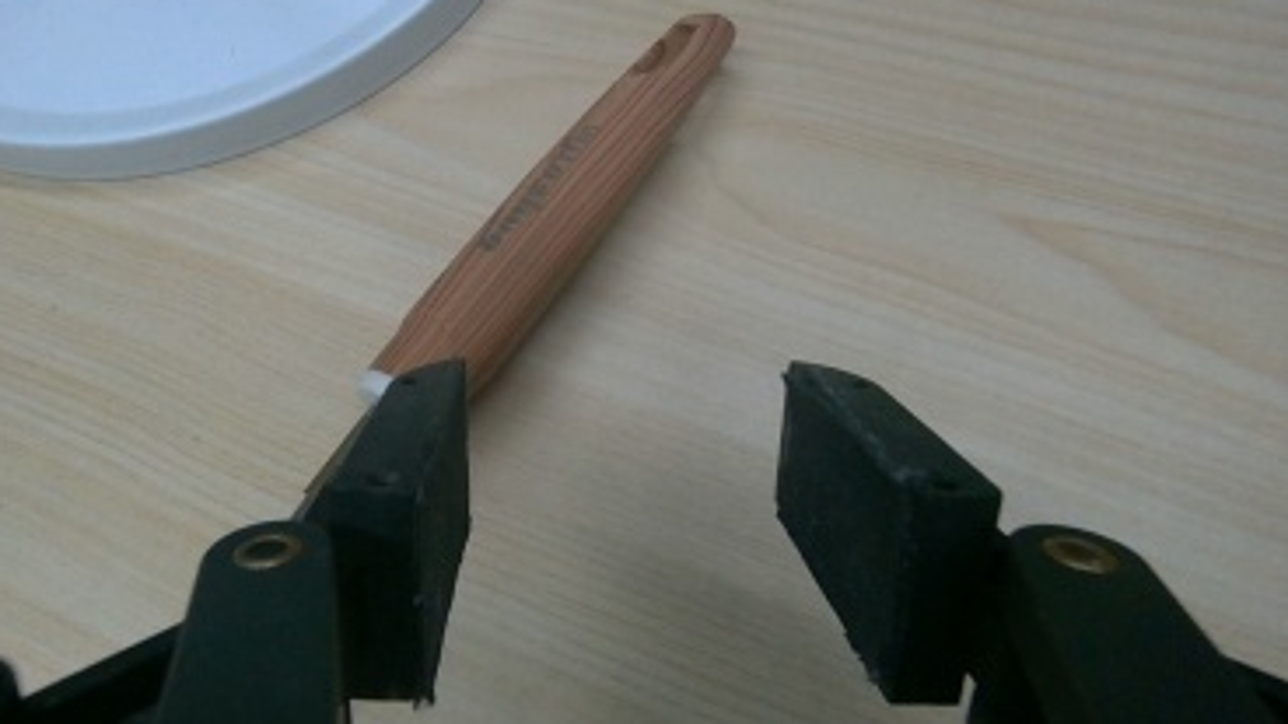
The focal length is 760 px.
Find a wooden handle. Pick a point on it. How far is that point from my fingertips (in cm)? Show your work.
Where the fingertips would meet: at (621, 428), depth ≈ 11.2 cm
Wooden handle: at (477, 309), depth ≈ 14.4 cm
Ahead = object depth - fingertip depth = 14.4 - 11.2 = 3.2 cm
Right of the fingertips ≈ -2.5 cm
Down from the fingertips ≈ -2.0 cm
Total distance = √(ahead² + right² + down²) = √(3.2² + (-2.5)² + (-2.0)²) = 4.5 cm
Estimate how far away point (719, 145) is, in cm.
17.8
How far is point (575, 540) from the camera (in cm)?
14.3
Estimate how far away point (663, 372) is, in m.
0.155
